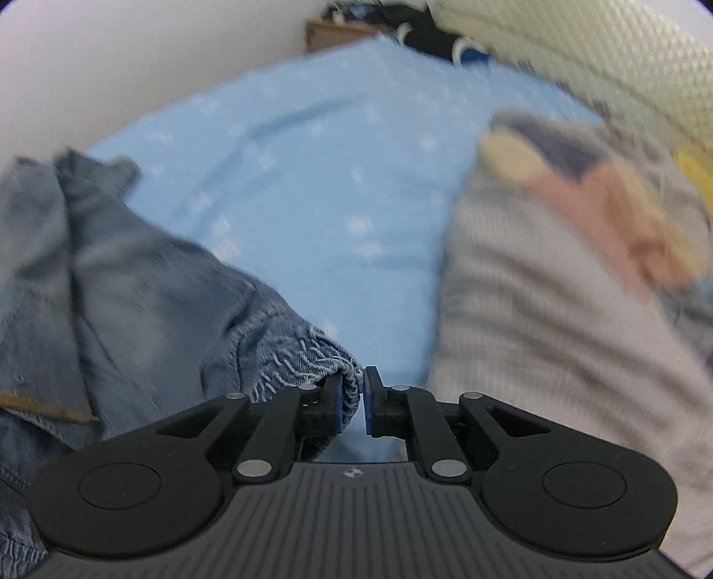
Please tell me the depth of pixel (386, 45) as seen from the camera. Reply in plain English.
Its depth is about 942 mm.
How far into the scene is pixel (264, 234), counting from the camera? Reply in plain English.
I'd say 392 mm.
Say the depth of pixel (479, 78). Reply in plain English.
It's 798 mm away.
